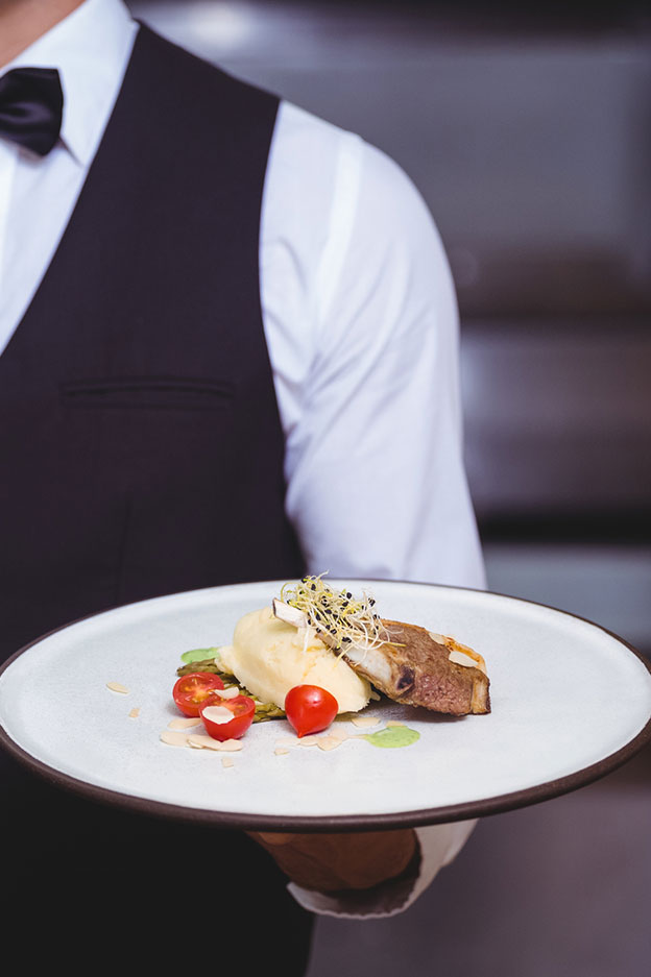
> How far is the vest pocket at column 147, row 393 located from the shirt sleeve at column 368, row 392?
14.0 centimeters.
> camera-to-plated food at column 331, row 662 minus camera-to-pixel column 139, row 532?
-24.5 centimeters.
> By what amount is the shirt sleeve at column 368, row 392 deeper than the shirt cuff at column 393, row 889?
16.2 centimeters.
